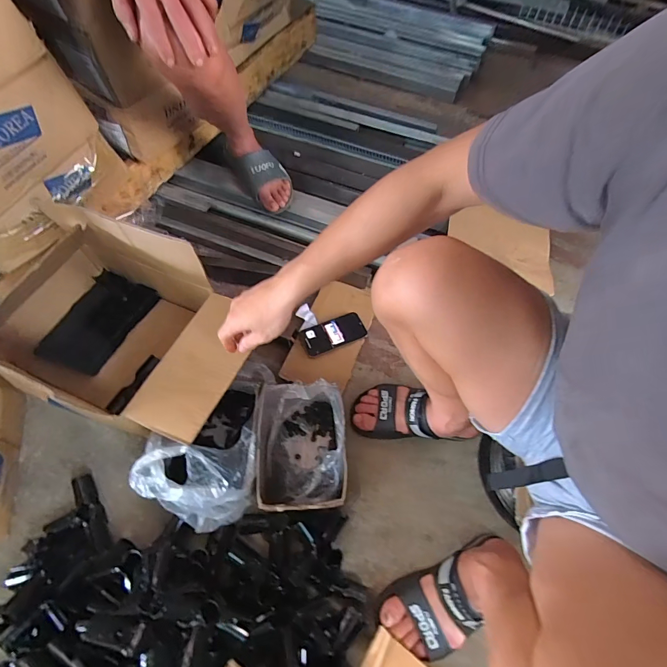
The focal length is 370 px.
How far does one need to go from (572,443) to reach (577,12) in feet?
5.860

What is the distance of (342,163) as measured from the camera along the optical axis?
3.422ft

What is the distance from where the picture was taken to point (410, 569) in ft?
2.062

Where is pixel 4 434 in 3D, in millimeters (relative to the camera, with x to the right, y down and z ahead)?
(-578, 177, 648)

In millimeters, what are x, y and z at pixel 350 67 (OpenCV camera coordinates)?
(66, -1005, 1393)

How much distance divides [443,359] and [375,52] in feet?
4.870

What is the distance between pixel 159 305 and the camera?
0.835 meters

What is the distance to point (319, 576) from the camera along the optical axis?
0.595 meters

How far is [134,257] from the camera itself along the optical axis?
28.50 inches

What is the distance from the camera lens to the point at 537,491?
1.651ft

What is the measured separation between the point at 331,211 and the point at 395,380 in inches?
18.04

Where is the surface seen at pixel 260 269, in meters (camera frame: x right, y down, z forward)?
(-0.174, -0.152, 0.878)

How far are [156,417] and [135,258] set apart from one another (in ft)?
1.096

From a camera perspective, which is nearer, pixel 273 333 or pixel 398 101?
pixel 273 333

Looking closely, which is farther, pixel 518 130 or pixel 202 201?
pixel 202 201

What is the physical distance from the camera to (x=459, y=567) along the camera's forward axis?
567mm

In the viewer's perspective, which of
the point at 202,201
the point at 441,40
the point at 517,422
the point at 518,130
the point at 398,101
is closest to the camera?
the point at 518,130

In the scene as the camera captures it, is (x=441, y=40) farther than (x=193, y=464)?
Yes

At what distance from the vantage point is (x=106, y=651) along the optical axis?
1.468ft

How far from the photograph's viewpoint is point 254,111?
1096mm

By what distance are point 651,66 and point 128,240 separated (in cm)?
71.1

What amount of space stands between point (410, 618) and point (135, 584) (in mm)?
416

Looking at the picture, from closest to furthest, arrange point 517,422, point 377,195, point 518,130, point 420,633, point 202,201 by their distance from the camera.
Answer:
point 518,130 < point 377,195 < point 517,422 < point 420,633 < point 202,201
